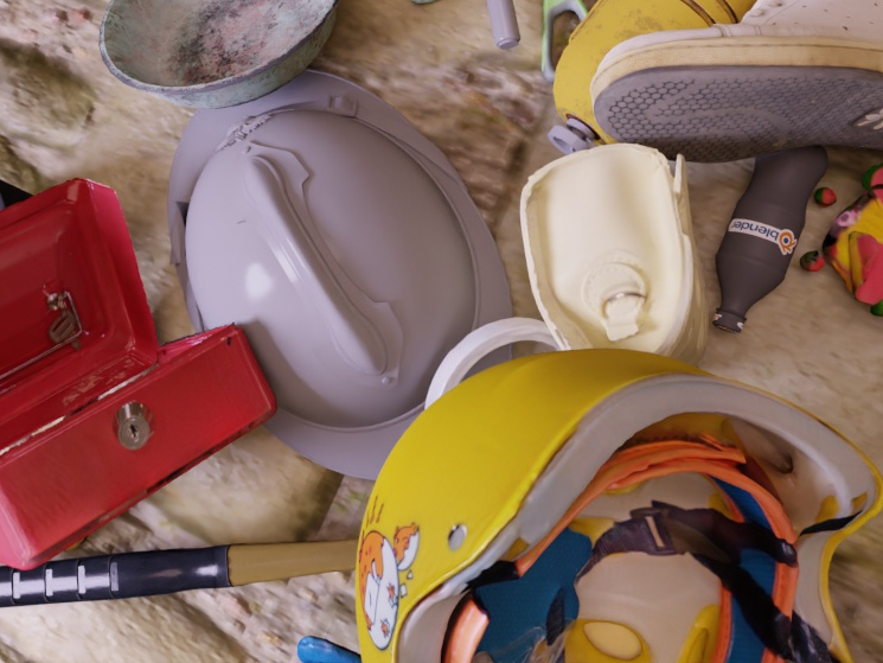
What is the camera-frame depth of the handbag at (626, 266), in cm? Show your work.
Edges: (616, 143), (618, 349)
Real size across the view ~ 10.5 cm
Size in pixels = sqrt((618 - 616)**2 + (349 - 143)**2) = 206 px
Focal length ~ 1090 px
Distance from the camera = focal length * real size / size in pixels = 1090 * 10.5 / 206 = 55.6 cm
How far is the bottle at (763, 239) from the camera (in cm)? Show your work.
Edges: (800, 148), (728, 331)
Real size across the view ~ 10.6 cm
Size in pixels = sqrt((800 - 728)**2 + (331 - 148)**2) = 197 px
Distance from the camera = focal length * real size / size in pixels = 1090 * 10.6 / 197 = 58.6 cm
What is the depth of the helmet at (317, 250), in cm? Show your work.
Edges: (195, 112), (416, 419)
Real size across the view ~ 20.8 cm
Size in pixels = sqrt((416 - 195)**2 + (419 - 112)**2) = 378 px
Distance from the camera = focal length * real size / size in pixels = 1090 * 20.8 / 378 = 60.0 cm
